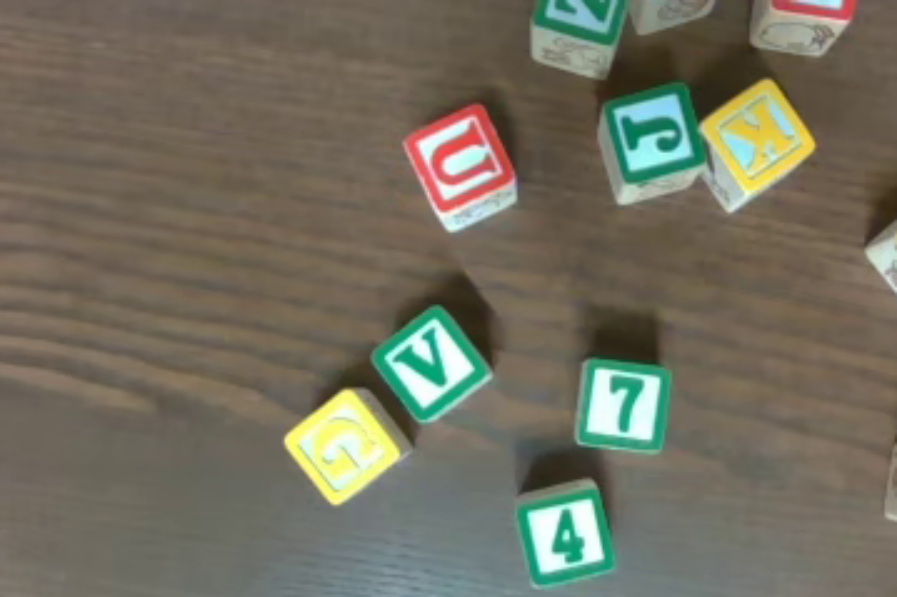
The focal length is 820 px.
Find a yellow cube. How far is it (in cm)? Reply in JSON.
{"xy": [348, 443], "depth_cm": 28.0}
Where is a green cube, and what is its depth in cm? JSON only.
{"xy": [431, 365], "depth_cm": 27.9}
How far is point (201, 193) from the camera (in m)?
0.306
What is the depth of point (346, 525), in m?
0.311
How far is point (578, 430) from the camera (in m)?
0.281
